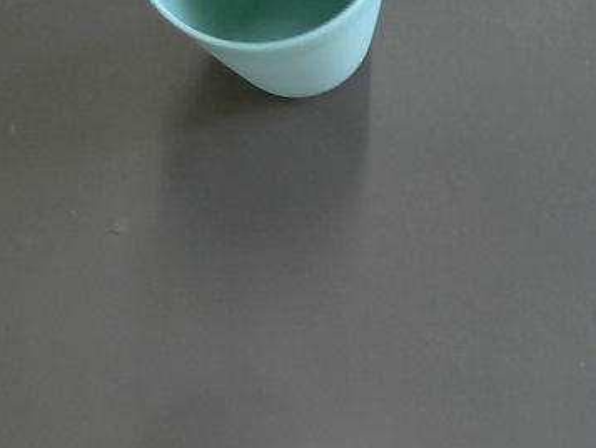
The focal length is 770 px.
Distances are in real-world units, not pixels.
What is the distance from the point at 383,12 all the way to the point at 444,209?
8.1cm

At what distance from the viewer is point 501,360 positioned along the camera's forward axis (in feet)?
0.904

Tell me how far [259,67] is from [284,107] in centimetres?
6.1

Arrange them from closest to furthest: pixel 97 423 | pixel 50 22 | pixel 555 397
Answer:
pixel 555 397
pixel 97 423
pixel 50 22

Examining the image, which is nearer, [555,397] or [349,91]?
[555,397]

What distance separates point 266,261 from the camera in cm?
29.2

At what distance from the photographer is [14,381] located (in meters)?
0.298

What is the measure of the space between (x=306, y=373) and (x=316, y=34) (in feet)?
0.421

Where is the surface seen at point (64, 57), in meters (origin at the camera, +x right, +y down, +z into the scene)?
(-0.090, -0.065, 0.312)

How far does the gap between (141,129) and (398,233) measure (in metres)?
0.106

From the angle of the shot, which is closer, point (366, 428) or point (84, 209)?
point (366, 428)

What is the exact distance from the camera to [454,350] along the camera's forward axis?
278 millimetres

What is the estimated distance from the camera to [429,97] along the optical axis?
0.291m

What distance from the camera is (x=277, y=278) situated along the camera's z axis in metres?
0.290

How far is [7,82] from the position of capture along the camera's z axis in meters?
0.314

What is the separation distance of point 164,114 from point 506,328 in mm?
153

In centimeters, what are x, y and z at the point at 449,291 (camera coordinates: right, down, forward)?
(5.6, 2.5, 28.1)

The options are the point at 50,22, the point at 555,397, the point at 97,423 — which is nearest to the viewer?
the point at 555,397

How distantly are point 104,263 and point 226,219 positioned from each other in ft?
0.160

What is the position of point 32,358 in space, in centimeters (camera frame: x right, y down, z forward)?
(-9.8, 5.0, 29.8)

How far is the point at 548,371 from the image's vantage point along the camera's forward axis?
0.273 meters

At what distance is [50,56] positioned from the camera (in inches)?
12.33
